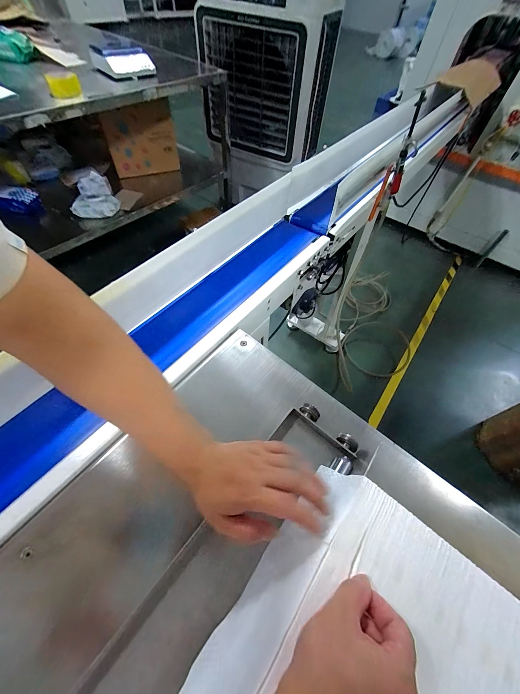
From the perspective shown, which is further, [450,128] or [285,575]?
[450,128]

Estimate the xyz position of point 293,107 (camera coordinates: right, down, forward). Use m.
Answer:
(0.178, -1.287, 1.463)

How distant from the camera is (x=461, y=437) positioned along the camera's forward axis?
1.216 metres

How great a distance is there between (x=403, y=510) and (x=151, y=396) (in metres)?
0.306

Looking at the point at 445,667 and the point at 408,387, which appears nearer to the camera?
the point at 445,667

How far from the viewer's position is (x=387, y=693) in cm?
18.0

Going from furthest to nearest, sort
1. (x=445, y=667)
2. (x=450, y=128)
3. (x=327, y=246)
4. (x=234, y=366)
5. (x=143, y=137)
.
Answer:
1. (x=143, y=137)
2. (x=450, y=128)
3. (x=327, y=246)
4. (x=234, y=366)
5. (x=445, y=667)

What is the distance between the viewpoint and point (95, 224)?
1.310 metres

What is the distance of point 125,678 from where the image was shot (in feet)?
0.875

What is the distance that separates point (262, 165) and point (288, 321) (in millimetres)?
1089

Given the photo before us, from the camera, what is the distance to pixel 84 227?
4.313 feet

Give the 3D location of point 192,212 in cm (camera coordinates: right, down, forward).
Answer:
(-40.7, -81.5, 164.8)

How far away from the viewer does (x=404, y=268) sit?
81.09 inches

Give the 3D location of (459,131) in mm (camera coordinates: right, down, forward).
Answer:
(968, -1040, 1318)

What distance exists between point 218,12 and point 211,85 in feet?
0.830

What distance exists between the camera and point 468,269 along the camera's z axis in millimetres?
1866

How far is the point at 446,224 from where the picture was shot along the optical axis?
181.1 cm

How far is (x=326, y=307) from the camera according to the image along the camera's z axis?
58.34 inches

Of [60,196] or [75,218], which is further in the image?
[60,196]

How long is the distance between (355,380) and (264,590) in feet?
3.950

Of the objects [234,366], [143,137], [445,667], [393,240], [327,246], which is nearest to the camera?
[445,667]

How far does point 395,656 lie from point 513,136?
2.068 m

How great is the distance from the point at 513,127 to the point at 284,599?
2.083 metres
